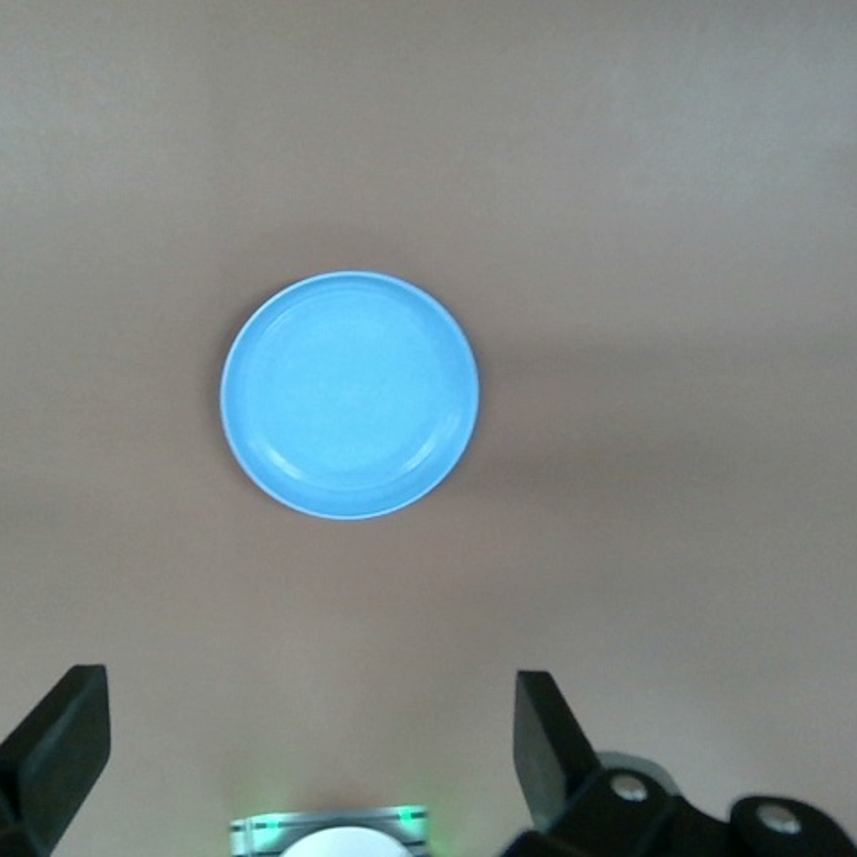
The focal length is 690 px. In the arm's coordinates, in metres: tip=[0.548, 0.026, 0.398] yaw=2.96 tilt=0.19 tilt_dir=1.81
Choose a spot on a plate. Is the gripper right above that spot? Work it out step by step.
Plate: at (349, 388)
Where the gripper would land: (305, 366)
Error right in the image: about 0.034 m
Error up in the image: about -0.018 m
Image right, in the arm's axes = (cos(yaw), sin(yaw)) = (cos(2.96), sin(2.96)) = (-0.984, 0.181)
Image up, in the arm's axes = (-sin(yaw), cos(yaw)) = (-0.181, -0.984)
Move = error right * image right + error up * image up = 0.034 * (-0.984, 0.181) + (-0.018) * (-0.181, -0.984) = (-0.030, 0.024) m
Goal = tip + move = (0.548, 0.026) + (-0.030, 0.024) = (0.518, 0.050) m
Distance to move = sqrt((-0.030)^2 + 0.024^2) = 0.038 m
Lined up (within 0.02 m)? 0.038 >= 0.02, so no
